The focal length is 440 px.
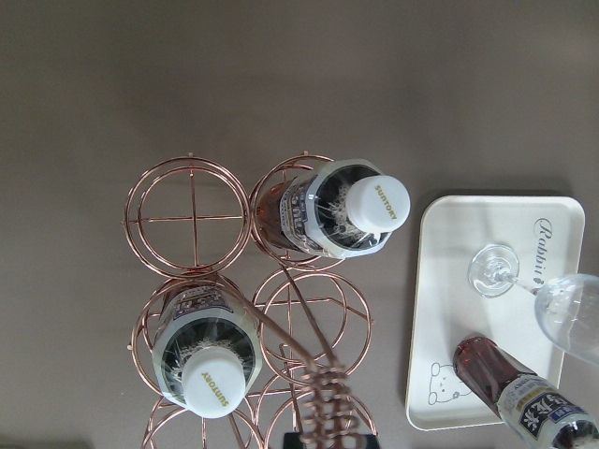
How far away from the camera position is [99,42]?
42.2cm

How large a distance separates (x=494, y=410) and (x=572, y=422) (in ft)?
0.317

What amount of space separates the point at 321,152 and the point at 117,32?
0.237m

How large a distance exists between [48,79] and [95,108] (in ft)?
0.162

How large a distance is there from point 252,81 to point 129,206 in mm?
182

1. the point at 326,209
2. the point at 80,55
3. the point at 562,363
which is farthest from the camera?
the point at 562,363

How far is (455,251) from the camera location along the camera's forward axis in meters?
0.535

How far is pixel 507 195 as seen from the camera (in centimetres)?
52.8

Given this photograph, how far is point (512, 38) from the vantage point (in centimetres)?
50.1

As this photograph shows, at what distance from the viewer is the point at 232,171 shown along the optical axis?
469 millimetres

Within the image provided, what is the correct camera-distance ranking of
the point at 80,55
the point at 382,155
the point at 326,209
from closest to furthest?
the point at 326,209
the point at 80,55
the point at 382,155

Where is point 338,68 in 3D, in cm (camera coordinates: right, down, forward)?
(4.1, -17.1, 47.0)

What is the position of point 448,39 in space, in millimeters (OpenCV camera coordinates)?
(167, -210, 488)

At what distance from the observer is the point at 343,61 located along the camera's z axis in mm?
470

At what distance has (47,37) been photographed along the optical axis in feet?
1.354

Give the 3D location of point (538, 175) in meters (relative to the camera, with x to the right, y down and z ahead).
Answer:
(0.295, -0.064, 0.538)

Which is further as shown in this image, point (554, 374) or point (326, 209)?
point (554, 374)

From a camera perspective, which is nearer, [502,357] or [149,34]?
[149,34]

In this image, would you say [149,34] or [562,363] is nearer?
[149,34]

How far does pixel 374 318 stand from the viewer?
0.534 metres

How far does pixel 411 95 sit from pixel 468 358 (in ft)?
1.061

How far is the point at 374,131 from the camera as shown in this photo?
49.1 centimetres

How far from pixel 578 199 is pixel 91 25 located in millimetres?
596
